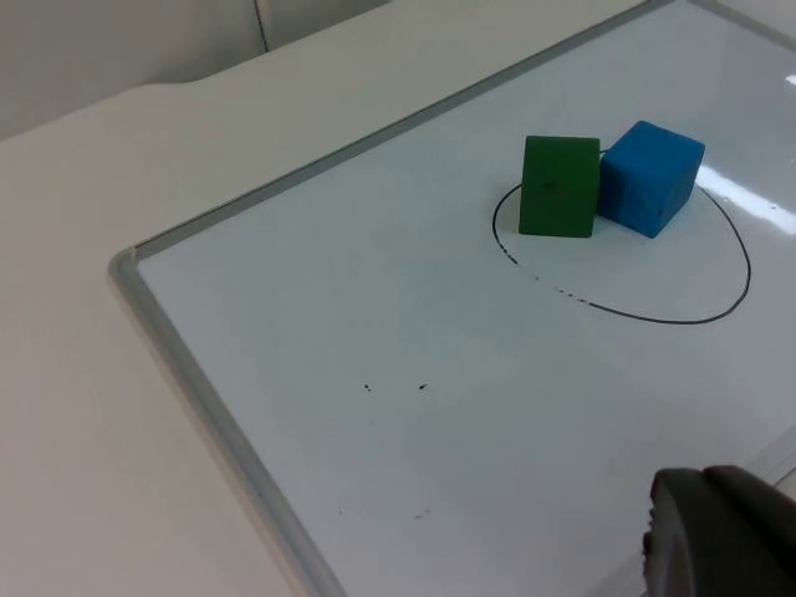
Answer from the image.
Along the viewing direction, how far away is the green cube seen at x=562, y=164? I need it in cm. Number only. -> 50.5
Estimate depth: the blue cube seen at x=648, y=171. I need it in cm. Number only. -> 49.7
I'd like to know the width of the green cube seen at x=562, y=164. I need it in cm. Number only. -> 4.9
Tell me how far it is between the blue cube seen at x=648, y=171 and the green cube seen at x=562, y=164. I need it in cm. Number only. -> 5.5
